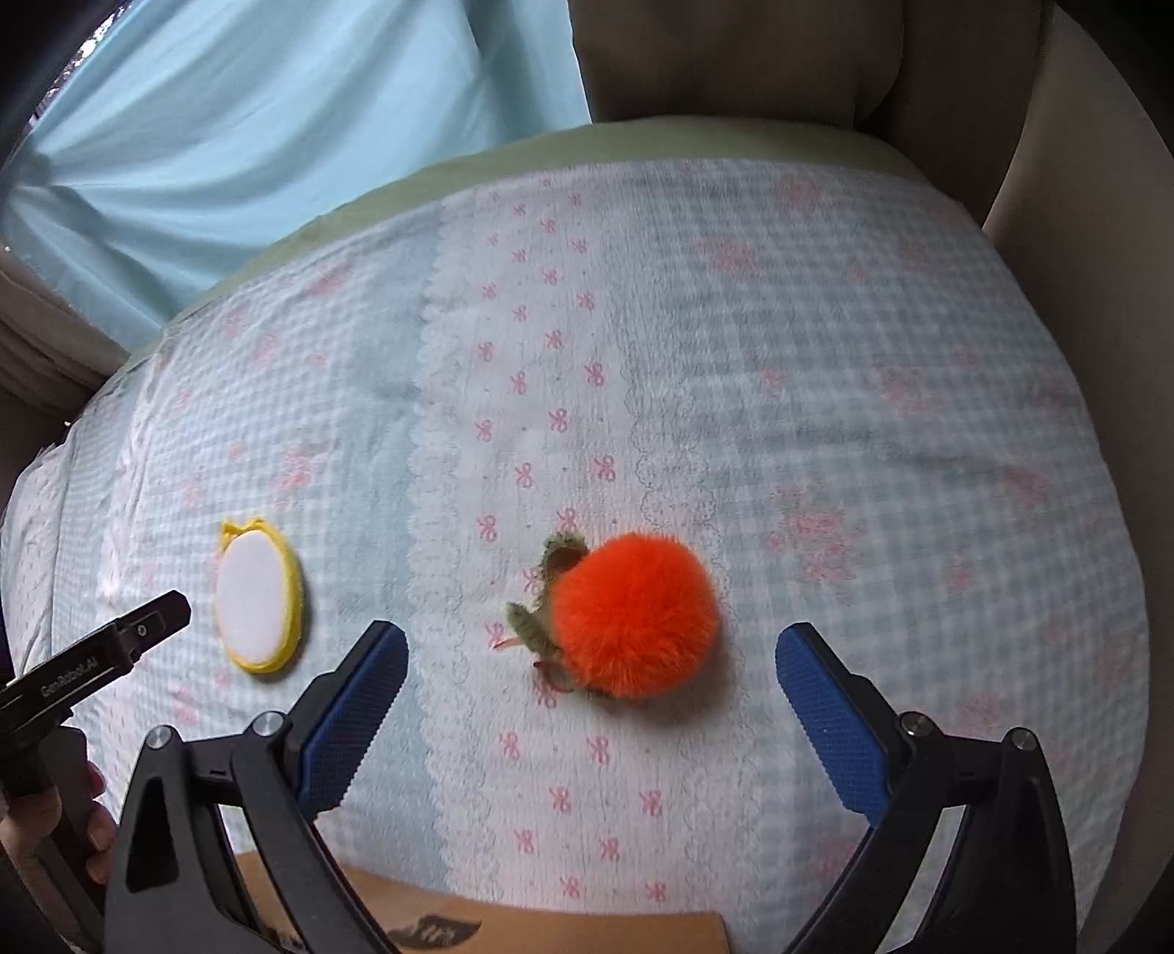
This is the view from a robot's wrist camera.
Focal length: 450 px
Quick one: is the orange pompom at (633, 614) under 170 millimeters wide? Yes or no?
yes

